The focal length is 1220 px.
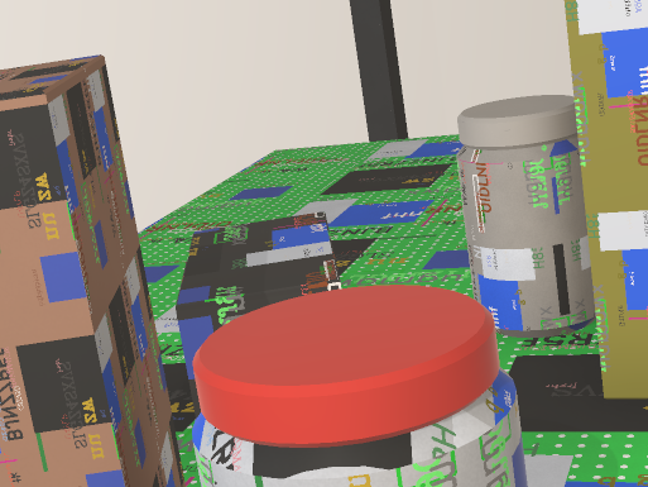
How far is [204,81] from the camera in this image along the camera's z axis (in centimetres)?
293.9

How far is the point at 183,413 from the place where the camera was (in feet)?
1.826

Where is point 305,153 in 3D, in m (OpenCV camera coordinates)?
(-0.018, -0.085, 1.157)

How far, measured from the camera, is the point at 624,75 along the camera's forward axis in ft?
1.516

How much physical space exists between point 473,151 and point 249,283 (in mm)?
146

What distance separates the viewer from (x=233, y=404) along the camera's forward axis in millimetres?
279

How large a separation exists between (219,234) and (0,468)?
0.274 metres

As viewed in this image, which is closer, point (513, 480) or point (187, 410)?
point (513, 480)

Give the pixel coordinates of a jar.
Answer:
(360,416)

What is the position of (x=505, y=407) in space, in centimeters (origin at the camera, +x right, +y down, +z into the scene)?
(4.3, 3.9, 29.0)

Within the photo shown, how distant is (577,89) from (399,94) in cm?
128.2

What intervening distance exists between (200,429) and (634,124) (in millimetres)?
240

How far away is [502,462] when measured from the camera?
0.286 meters

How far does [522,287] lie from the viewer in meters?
0.572

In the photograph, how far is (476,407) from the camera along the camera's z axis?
28.4 cm

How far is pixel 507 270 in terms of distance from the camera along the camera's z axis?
22.55 inches
